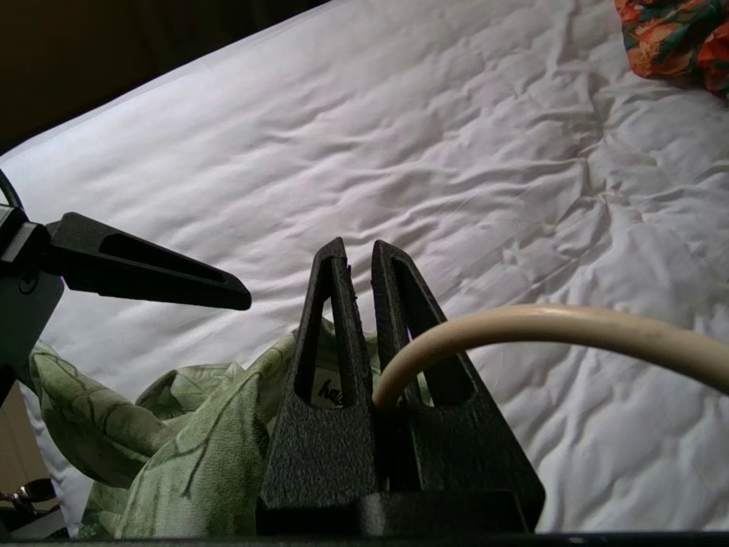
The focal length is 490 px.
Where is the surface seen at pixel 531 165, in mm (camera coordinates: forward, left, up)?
(661, -220, 142)

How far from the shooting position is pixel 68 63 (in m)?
1.42

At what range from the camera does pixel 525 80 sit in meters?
0.73

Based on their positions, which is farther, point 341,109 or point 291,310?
point 341,109

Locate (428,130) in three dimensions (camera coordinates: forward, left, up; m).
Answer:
(0.685, -0.087, 0.199)

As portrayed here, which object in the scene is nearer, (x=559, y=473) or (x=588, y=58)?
(x=559, y=473)

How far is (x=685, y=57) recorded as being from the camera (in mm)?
712

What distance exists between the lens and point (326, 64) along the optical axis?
0.73m

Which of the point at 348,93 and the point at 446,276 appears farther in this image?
the point at 348,93

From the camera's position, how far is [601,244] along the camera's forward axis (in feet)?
2.02

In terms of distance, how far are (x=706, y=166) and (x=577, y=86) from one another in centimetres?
20.3

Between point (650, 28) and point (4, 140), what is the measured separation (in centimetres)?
169.7

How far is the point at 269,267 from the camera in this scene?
579mm

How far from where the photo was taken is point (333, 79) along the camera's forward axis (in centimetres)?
71.7

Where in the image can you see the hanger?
[581, 330]

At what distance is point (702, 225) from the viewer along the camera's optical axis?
63.4 centimetres

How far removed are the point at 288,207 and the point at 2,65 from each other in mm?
1266

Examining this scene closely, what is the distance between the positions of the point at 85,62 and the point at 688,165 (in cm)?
161.1
